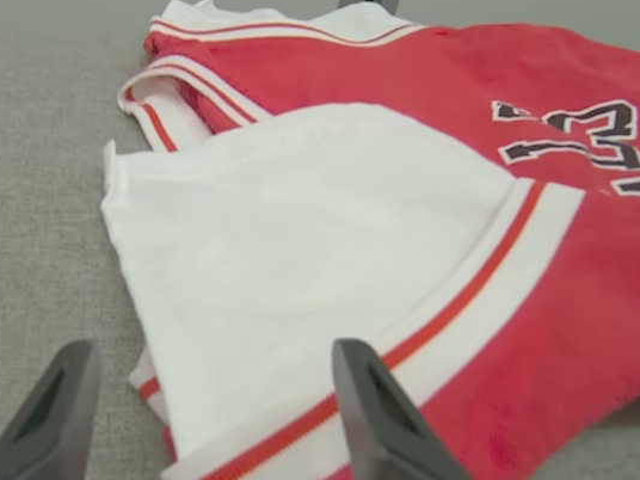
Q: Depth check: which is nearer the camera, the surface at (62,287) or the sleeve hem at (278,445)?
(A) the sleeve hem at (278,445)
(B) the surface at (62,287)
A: (A)
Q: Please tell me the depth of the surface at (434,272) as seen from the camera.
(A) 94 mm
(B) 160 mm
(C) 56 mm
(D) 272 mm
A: (B)
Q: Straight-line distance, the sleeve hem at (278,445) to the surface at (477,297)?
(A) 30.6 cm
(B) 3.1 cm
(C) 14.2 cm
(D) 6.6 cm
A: (D)
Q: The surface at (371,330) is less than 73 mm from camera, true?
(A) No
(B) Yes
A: (A)
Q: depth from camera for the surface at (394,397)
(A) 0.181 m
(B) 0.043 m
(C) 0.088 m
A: (C)
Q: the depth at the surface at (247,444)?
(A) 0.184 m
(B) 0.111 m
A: (B)
